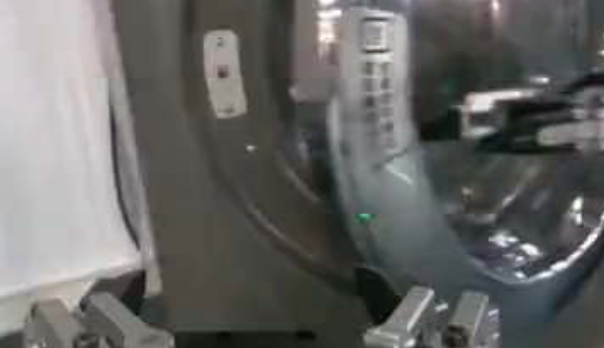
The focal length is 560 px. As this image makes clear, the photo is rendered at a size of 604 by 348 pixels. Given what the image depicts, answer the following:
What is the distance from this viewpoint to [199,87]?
0.506 metres

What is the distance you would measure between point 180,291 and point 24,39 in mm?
769

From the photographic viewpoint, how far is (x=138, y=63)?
49.1 cm

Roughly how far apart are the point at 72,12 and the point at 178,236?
76.0cm

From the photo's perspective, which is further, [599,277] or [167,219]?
[599,277]

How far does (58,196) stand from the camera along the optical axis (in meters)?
1.157

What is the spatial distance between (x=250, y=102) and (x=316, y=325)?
0.822ft

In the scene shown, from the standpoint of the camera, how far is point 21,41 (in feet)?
3.474

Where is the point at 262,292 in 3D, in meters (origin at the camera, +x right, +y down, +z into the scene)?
(-0.042, 0.122, 0.582)

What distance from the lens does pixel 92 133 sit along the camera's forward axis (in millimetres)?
1162

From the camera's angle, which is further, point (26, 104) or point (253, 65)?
point (26, 104)

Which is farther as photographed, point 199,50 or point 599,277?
point 599,277

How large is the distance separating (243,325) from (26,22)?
32.53 inches

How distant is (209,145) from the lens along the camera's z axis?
20.63 inches

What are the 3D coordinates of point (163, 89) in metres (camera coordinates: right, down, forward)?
(-0.127, -0.078, 0.501)

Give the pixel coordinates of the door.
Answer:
(460, 55)

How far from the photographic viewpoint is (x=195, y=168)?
528 mm

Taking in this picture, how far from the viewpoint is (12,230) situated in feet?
3.713
